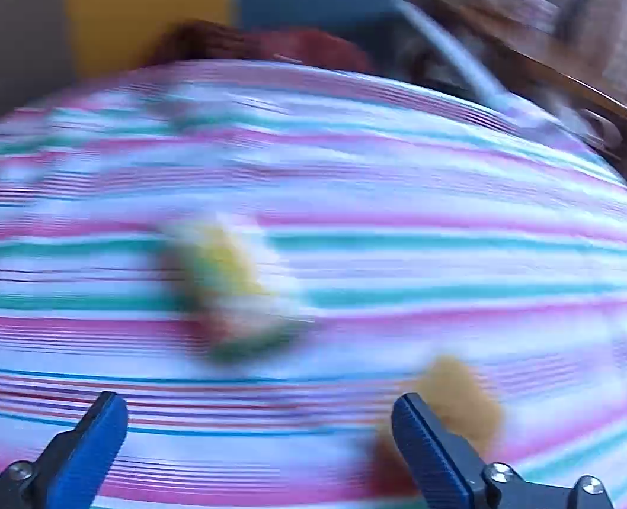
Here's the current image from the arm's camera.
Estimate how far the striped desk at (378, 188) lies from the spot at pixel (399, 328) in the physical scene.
approx 12.3 centimeters
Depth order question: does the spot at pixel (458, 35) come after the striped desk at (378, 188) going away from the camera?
Yes.
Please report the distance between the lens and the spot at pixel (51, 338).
The spot at pixel (51, 338) sits about 18.4 centimeters away.
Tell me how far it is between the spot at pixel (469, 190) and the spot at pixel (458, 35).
Best guess: 70.3 centimeters.
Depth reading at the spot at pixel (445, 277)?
The depth is 25.4 centimeters.
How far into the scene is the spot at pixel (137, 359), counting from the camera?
18.8 centimeters, roughly.
